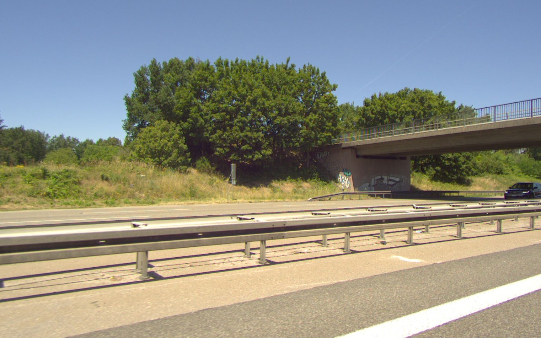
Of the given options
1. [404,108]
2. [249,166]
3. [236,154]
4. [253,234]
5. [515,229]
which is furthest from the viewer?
[404,108]

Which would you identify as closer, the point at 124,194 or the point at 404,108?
the point at 124,194

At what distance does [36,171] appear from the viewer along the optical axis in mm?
23740

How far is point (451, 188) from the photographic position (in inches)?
1859

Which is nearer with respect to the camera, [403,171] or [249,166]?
[249,166]

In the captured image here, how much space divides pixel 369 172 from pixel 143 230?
146ft

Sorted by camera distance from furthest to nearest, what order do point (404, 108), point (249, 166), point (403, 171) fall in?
point (404, 108)
point (403, 171)
point (249, 166)

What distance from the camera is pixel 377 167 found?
1874 inches

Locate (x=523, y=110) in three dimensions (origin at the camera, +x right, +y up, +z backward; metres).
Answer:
(20.72, 4.65, -30.36)

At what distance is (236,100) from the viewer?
121 feet

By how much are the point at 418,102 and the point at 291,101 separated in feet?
86.7

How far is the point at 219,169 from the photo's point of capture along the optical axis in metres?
38.4

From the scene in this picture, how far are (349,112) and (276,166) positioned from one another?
33.7 meters

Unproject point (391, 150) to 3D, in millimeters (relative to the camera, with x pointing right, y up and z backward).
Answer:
(16534, 2487, -49575)

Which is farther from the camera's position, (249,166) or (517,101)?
(249,166)

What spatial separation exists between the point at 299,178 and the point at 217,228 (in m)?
37.3

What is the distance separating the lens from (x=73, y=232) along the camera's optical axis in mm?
3949

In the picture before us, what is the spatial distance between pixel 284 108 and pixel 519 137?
21.4 metres

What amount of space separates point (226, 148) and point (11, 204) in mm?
24869

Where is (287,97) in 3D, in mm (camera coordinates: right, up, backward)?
(1882, 7833, -40477)

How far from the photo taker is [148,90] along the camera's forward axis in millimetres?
42662

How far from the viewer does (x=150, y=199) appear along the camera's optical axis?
25442 millimetres

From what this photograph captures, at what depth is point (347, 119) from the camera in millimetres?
70100
